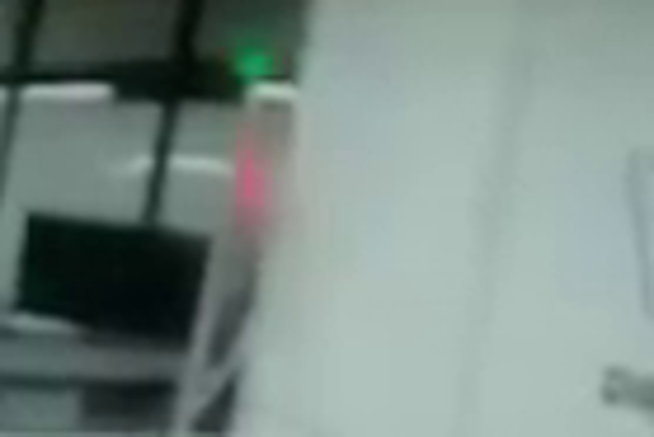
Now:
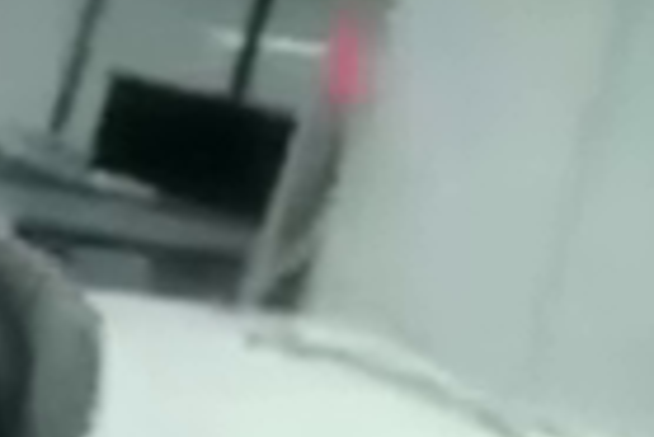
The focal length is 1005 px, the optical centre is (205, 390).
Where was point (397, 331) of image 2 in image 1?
out of view
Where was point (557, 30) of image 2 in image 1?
[454, 120]
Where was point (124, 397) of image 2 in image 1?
out of view
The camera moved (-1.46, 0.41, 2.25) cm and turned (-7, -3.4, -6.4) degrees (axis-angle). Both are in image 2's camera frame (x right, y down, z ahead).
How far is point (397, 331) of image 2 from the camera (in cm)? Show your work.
In image 1: out of view, so can't triangulate
Depth by eye ≈ 294.3 cm
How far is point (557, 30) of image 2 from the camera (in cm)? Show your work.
In image 1: (454, 120)
Lens distortion: too large to triangulate
Depth by eye ≈ 262.1 cm
